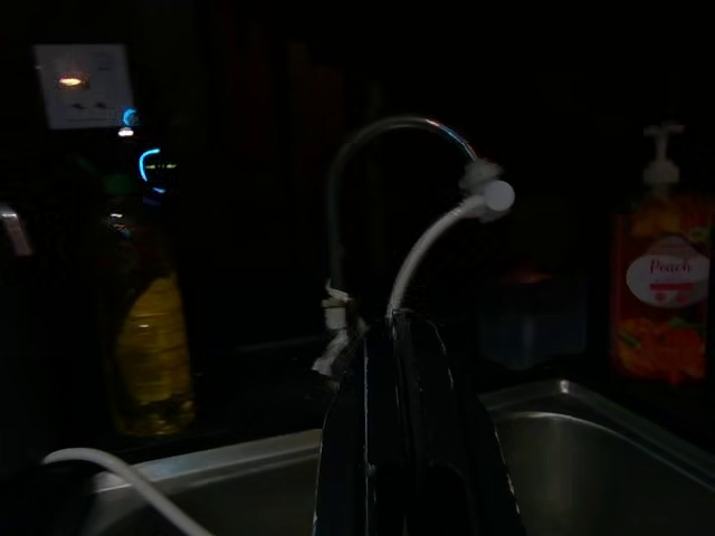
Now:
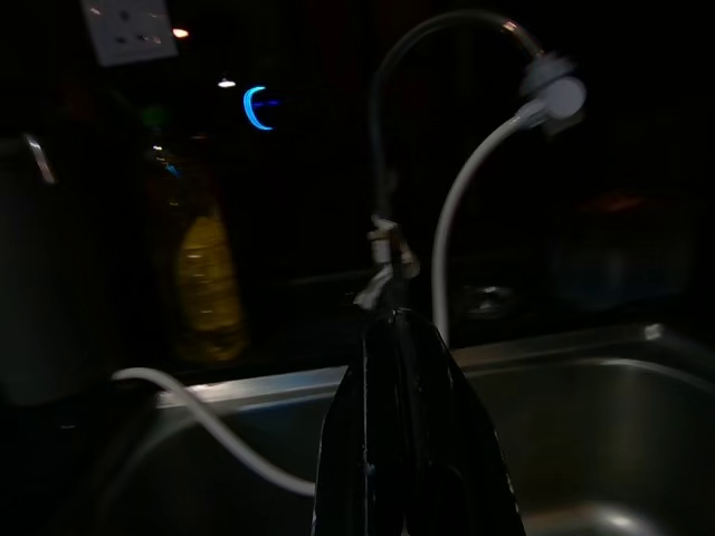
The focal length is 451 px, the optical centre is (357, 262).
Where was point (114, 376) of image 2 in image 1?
[47, 460]
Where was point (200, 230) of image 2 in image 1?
[152, 298]
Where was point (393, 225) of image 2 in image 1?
[344, 294]
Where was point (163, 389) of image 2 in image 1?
[105, 469]
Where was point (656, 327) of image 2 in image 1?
[566, 383]
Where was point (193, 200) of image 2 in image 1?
[151, 268]
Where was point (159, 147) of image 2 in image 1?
[118, 215]
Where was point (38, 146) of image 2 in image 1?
[14, 216]
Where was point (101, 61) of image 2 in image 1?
[50, 125]
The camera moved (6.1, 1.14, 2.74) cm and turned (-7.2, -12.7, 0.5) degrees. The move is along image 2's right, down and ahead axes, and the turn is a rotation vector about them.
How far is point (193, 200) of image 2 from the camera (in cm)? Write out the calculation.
Same point in image 1: (151, 268)
Lens distortion: small
With the camera's turn undone = (151, 268) rotated by (7.2, 12.7, -0.5) degrees = (261, 214)
Parallax in x = 261 - 193 = 68 px
Pixels from centre = 261 - 357 = -96 px
Depth = (focal length * move right - pixels from centre * move ahead) / parallax = (451 * 6.1 - (-96) * 2.74) / 68 = (2751.1 - (-263.04)) / 68 = 3014.14 / 68 = 44.3 cm
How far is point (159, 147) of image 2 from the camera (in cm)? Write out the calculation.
Same point in image 1: (118, 215)
Lens distortion: small
With the camera's turn undone = (118, 215) rotated by (7.2, 12.7, -0.5) degrees = (230, 165)
Parallax in x = 230 - 159 = 71 px
Pixels from centre = 230 - 357 = -127 px
Depth = (focal length * move right - pixels from centre * move ahead) / parallax = (451 * 6.1 - (-127) * 2.74) / 71 = (2751.1 - (-347.98)) / 71 = 3099.08 / 71 = 43.6 cm
